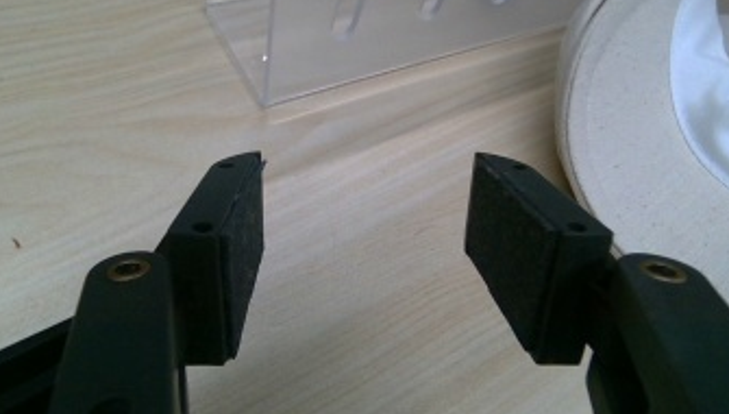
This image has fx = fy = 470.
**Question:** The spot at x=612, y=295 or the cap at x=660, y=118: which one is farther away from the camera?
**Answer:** The cap at x=660, y=118.

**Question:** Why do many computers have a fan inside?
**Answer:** A fan moves air through the computer to carry heat away from parts such as the processor.

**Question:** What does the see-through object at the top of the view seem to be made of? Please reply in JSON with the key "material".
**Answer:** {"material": "clear plastic"}

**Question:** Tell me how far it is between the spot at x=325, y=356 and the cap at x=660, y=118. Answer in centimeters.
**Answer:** 15.3 cm.

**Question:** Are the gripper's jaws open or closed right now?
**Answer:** The jaws are open, with a clear gap between them.

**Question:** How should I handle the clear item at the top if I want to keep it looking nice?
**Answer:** Hold it gently by its edges and avoid scraping it, since clear surfaces show scratches and fingerprints easily.

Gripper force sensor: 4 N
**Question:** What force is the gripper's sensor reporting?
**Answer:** The gripper's force sensor is reporting 4 N.

